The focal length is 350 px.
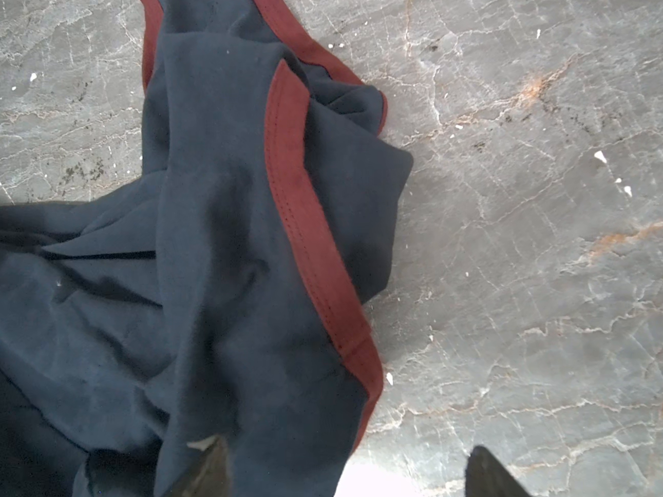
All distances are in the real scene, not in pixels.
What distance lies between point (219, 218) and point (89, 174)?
14.2 cm

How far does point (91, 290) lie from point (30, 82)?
0.166 meters

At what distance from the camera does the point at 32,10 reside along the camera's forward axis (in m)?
0.283

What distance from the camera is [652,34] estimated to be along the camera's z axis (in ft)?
0.698

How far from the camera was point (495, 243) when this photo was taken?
203mm

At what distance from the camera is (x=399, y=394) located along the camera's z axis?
19.5 cm

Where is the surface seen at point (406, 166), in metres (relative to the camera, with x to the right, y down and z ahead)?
(0.044, -0.044, 0.198)

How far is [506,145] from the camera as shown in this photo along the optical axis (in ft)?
0.699

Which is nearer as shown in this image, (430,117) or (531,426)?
(531,426)

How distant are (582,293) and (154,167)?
0.883 ft

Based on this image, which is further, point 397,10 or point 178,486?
point 397,10

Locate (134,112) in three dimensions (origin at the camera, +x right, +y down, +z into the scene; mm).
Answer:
(-137, -89, 253)

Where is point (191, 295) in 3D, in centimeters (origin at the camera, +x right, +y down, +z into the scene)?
(-6.7, 2.1, 16.8)

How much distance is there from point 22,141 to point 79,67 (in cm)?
6.5

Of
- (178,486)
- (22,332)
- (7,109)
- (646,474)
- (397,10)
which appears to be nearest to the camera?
(178,486)

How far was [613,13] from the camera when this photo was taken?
0.219m

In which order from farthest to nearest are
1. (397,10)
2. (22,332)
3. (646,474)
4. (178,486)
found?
(397,10)
(22,332)
(646,474)
(178,486)

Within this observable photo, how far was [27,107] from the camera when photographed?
267 mm

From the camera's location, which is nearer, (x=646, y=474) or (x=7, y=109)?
(x=646, y=474)

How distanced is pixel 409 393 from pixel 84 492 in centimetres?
17.9

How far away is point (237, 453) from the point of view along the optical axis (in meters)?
0.164

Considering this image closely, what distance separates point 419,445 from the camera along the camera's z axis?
0.188m

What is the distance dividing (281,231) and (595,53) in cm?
22.6
